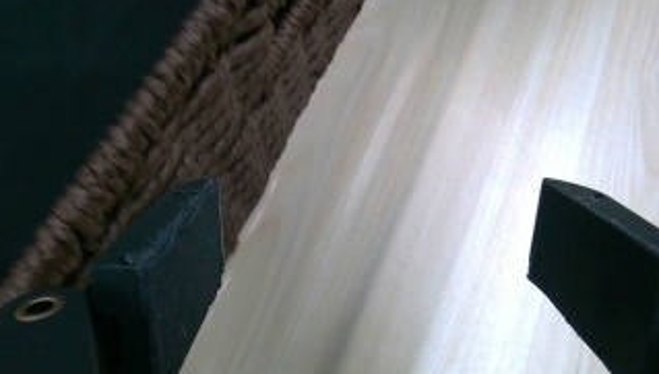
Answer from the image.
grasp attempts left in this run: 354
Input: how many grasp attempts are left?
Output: There are 354 grasp attempts left in this run.
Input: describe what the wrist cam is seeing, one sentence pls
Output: A pale wood-grain surface fills most of the view, with a brown knitted or woven-looking material along its left edge, a dark area beyond that, and dark gripper fingers at the lower left and right.
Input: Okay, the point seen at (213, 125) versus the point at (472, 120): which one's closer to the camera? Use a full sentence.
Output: Checking the point seen at (213, 125) against the point at (472, 120), the one with less depth is the point seen at (213, 125).
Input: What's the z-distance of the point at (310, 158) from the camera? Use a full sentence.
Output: The point at (310, 158) appears at a camera distance of 232 mm.
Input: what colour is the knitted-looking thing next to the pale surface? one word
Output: Brown
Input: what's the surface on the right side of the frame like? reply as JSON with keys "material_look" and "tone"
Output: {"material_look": "wood grain", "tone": "light"}
